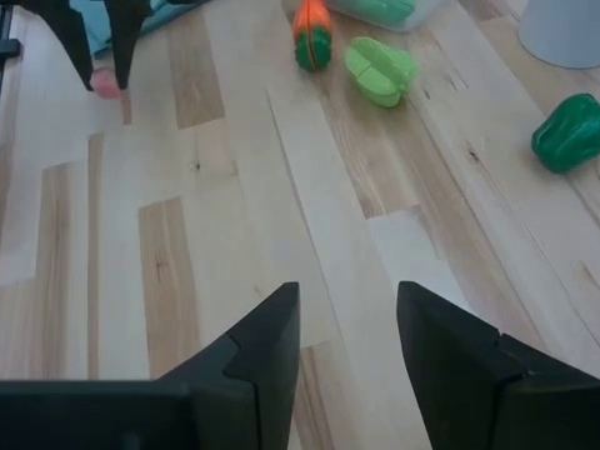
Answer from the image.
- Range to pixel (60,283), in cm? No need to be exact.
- 32 cm.
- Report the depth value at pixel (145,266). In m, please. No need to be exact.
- Its depth is about 0.32 m.
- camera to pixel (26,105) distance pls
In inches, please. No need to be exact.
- Its depth is about 17 in.
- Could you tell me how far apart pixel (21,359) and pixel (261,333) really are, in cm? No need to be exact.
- That's roughly 31 cm.
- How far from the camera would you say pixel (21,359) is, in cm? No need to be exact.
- About 30 cm.
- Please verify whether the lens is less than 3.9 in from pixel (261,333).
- yes
